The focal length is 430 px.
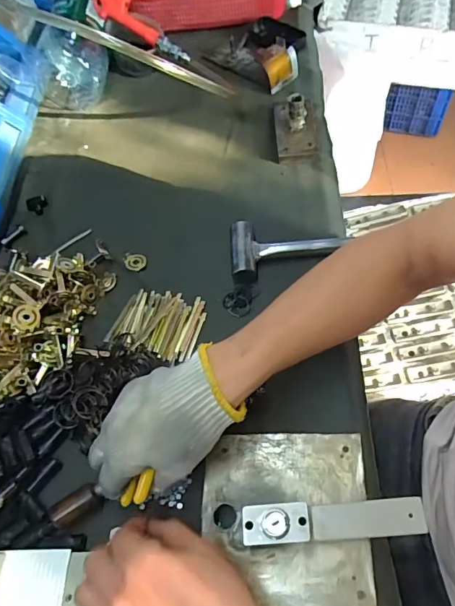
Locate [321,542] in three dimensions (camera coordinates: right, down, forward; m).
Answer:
(0.082, 0.206, 0.344)

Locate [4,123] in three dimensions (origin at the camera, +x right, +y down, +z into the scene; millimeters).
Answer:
(-316, -253, 671)

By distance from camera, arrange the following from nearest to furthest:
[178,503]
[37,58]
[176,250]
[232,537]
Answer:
[232,537] < [178,503] < [176,250] < [37,58]

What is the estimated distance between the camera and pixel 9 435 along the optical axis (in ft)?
1.476

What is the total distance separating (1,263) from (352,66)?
1.162 metres

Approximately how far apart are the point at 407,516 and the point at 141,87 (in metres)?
0.743

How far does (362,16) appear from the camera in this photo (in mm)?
1450

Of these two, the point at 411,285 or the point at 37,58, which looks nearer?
the point at 411,285

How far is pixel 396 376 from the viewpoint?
0.827 meters

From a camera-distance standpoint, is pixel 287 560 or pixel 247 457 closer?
pixel 287 560

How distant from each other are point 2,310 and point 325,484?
40.2 cm

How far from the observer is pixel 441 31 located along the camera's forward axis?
1.383 meters

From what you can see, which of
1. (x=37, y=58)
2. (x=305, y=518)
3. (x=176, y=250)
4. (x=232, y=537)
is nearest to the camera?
(x=305, y=518)

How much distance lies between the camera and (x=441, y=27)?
139.2cm

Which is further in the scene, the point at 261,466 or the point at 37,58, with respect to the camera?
the point at 37,58

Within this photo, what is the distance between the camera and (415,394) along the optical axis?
2.688ft

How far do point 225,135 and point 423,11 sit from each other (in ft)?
4.006

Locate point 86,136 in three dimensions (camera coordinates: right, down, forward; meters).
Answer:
(-0.218, -0.259, 0.725)

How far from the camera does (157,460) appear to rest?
33.5cm

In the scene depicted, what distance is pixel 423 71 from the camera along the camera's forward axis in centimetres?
145.5

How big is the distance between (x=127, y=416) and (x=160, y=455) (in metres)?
0.040

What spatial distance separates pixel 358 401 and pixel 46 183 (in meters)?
0.542

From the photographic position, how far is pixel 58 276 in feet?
1.749
